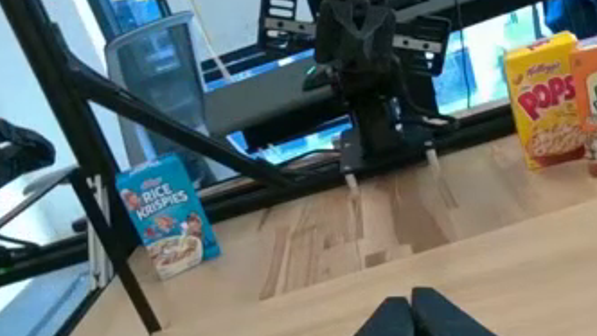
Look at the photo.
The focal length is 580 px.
**Question:** How far does the camera sit from the spot at (x=216, y=308)? (Unit: m)
**Answer:** 0.554 m

**Question:** Compute the norm of the vector from the spot at (x=216, y=308) to the spot at (x=299, y=103). (Unit: m)
**Answer:** 0.590 m

**Question:** What distance separates the spot at (x=581, y=297) from the camera? (Unit: m)
**Answer:** 0.309 m

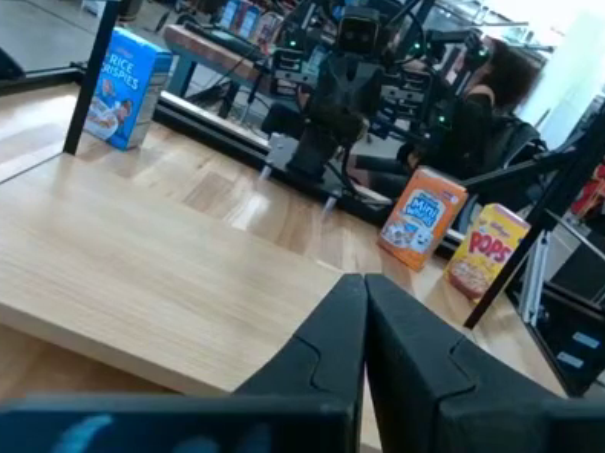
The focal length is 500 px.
**Question:** How far does the camera sit from the spot at (x=308, y=383)? (Unit: m)
**Answer:** 0.061 m

**Question:** Compute the norm of the vector from the spot at (x=584, y=268) to the spot at (x=521, y=13). (Unit: m)
**Answer:** 4.437 m

**Question:** What distance separates the spot at (x=584, y=268) from the camera? (Unit: m)
**Answer:** 0.861 m

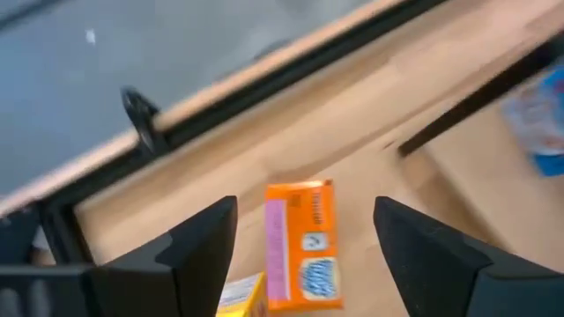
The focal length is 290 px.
**Question:** How far does the camera sit from the spot at (x=18, y=47)? (Unit: m)
**Answer:** 1.193 m

**Question:** Compute the norm of the vector from the spot at (x=329, y=126) to the spot at (x=83, y=48). (Unit: m)
**Answer:** 1.323 m

**Question:** What distance separates the spot at (x=152, y=278) from the camera? (Unit: m)
**Answer:** 0.050 m

